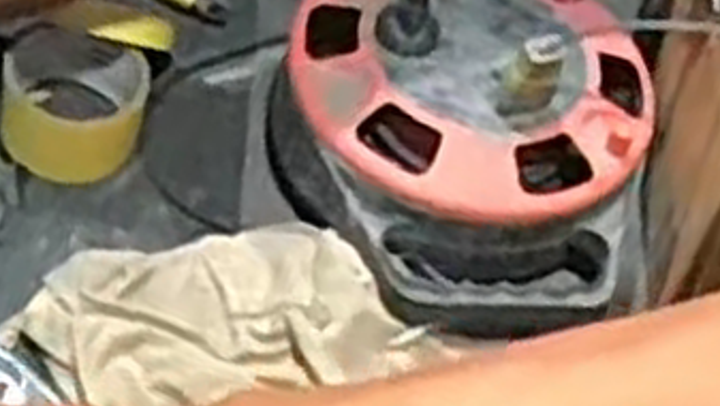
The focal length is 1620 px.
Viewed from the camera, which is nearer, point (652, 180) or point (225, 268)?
point (225, 268)

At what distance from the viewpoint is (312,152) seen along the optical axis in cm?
88.5

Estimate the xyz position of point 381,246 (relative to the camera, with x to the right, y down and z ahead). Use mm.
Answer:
(11, 23, 872)

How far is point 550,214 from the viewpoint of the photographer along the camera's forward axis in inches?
34.39

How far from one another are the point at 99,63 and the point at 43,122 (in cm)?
6.6

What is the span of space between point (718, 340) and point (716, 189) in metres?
0.47

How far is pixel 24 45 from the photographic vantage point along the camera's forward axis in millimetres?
962

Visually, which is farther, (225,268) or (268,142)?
(268,142)

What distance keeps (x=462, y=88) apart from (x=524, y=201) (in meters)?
0.07

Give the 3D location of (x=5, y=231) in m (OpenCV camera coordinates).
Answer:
(-0.199, 0.016, 0.900)

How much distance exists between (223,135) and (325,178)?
0.12 metres

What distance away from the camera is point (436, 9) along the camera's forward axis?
0.91 m

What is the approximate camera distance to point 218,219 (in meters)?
0.94

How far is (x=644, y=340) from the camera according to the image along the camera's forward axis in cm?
38.3

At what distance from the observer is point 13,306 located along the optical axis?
2.828ft

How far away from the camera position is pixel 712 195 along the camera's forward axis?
0.84 metres

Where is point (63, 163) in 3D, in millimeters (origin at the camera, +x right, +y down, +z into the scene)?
(-171, -23, 924)

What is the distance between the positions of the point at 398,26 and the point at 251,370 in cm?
21.0

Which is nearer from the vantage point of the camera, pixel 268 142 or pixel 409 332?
pixel 409 332

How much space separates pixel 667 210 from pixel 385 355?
7.56 inches

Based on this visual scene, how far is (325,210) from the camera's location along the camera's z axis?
2.915ft
